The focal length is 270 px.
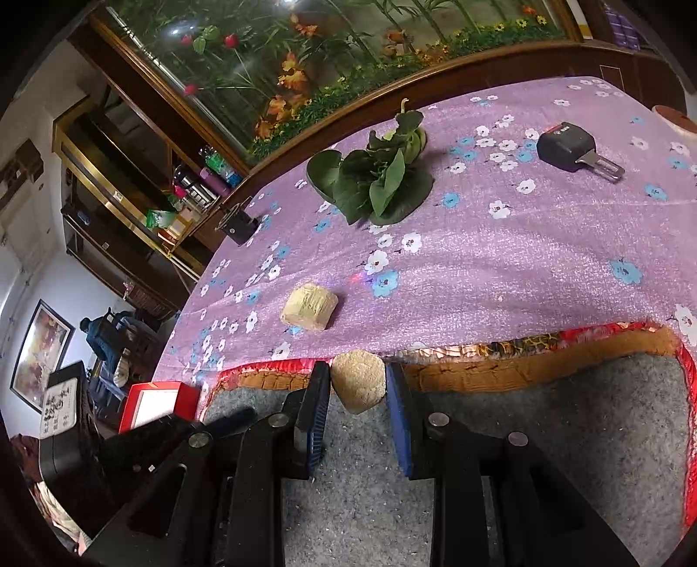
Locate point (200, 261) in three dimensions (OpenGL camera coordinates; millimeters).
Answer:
(-1290, 321, -1946)

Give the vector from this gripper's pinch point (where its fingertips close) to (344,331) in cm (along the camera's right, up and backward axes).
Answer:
(-0.9, 1.4, -7.0)

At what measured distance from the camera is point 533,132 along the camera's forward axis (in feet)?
0.661

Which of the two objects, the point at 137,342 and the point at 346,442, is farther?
the point at 137,342

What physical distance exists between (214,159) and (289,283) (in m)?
1.365

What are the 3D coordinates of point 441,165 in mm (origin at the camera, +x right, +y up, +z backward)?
(94, 148, -257)

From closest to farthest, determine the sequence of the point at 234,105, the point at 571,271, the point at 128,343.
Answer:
the point at 571,271
the point at 234,105
the point at 128,343

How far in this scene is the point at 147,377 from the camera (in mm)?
2354

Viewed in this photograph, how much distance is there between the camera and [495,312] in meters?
0.134

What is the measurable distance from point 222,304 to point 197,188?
5.294 ft

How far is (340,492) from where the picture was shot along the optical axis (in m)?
0.125

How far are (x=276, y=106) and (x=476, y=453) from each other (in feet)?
4.538

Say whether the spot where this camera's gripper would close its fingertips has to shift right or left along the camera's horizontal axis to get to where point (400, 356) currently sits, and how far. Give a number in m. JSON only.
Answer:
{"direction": "right", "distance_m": 0.024}

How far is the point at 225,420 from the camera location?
0.536ft

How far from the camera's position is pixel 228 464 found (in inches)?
2.45

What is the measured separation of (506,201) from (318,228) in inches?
8.68

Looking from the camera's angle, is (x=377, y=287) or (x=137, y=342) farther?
(x=137, y=342)

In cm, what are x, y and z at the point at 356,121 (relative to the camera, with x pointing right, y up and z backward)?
(0.3, 76.4, -96.6)

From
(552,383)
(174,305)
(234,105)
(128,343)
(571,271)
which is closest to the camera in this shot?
(552,383)

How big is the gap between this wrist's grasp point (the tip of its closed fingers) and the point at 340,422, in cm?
4.4

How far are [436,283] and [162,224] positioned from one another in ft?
6.953

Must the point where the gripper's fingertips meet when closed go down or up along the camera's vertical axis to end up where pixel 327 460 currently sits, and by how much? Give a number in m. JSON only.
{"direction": "down", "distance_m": 0.059}

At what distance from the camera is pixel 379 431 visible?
0.134m

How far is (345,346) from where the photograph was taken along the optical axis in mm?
182

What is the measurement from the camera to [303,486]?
13.8 cm

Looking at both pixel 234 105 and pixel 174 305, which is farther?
pixel 174 305

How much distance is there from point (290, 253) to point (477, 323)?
0.826 feet
